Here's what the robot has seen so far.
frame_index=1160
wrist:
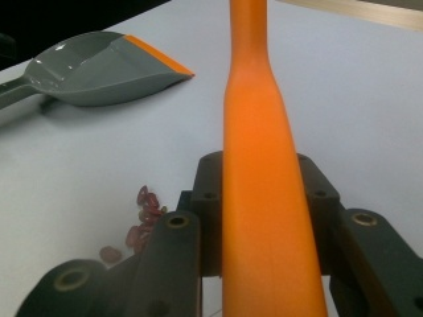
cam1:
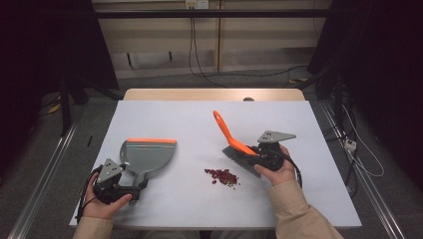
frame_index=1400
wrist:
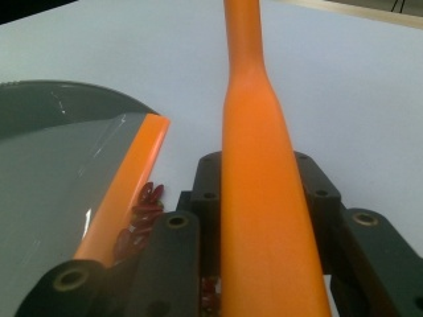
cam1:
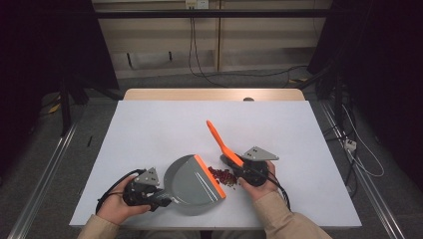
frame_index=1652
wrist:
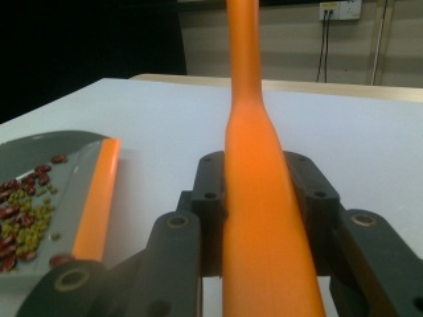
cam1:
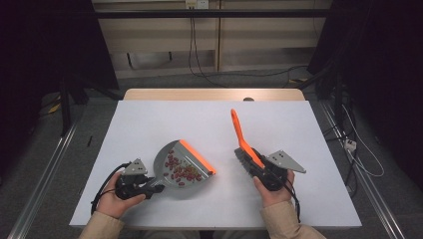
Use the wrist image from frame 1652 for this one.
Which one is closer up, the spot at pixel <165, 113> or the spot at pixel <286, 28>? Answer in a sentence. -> The spot at pixel <165, 113> is the nearer one.
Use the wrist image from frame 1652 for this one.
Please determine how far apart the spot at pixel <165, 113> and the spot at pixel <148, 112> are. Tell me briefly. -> Somewhere around 2.9 cm.
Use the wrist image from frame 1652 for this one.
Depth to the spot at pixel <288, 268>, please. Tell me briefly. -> 6.5 cm.
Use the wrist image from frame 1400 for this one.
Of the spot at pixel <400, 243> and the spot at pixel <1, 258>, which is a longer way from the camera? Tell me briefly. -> The spot at pixel <1, 258>.
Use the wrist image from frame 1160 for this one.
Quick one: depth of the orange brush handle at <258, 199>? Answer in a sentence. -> It's 7.7 cm away.
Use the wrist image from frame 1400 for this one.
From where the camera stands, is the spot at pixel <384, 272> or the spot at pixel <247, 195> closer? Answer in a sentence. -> It's the spot at pixel <384, 272>.
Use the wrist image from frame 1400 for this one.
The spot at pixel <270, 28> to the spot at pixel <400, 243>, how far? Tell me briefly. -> 30.6 cm
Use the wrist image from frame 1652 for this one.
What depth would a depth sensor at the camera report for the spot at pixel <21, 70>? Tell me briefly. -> Roughly 79.9 cm.
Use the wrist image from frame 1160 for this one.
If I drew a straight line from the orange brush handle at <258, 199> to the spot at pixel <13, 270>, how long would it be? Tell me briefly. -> roughly 19.0 cm
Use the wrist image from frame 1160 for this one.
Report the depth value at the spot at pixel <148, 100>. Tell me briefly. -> Roughly 30.0 cm.
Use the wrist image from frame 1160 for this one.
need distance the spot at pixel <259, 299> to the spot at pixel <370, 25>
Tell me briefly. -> Somewhere around 36.5 cm.
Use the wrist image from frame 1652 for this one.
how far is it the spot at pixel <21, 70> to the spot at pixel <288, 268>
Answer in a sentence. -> They're about 94.3 cm apart.
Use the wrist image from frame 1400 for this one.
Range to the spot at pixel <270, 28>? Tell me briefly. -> Looks like 31.7 cm.
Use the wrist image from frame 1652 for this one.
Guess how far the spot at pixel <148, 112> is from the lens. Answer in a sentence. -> It's roughly 41.5 cm from the lens.
